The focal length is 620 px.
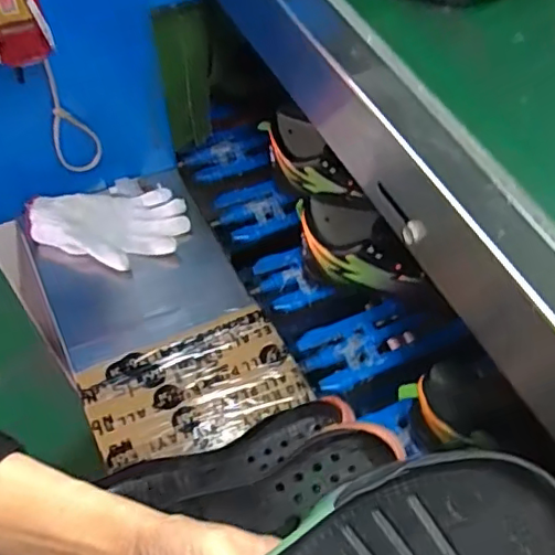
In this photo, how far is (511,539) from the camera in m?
0.30

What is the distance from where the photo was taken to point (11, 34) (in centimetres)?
66.4

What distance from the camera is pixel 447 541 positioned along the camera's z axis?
31.3 cm

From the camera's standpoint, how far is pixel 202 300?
2.864 ft

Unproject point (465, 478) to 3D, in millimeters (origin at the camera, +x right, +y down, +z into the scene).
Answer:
(100, 108, 314)

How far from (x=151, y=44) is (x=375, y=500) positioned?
701 mm

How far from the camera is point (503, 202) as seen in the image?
0.40 meters

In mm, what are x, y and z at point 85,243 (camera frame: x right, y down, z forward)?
(-250, -41, 847)

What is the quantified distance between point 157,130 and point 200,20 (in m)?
0.17

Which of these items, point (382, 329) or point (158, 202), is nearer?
point (382, 329)

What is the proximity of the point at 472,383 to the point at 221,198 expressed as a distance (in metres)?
0.51

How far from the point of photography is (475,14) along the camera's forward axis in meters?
0.53

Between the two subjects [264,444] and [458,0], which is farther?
[264,444]

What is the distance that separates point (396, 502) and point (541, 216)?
0.685ft

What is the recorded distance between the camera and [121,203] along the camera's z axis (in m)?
0.90

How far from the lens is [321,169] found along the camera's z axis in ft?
2.91

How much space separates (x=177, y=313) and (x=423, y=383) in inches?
14.47

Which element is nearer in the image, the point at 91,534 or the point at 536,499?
the point at 536,499

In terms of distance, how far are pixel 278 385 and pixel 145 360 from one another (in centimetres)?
16.5

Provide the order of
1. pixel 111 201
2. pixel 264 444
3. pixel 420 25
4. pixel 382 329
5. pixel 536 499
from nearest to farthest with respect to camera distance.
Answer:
pixel 536 499
pixel 420 25
pixel 264 444
pixel 382 329
pixel 111 201

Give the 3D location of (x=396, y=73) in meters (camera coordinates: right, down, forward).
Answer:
(0.094, -0.156, 0.491)

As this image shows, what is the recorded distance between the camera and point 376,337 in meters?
0.81

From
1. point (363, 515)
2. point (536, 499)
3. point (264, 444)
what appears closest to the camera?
point (536, 499)
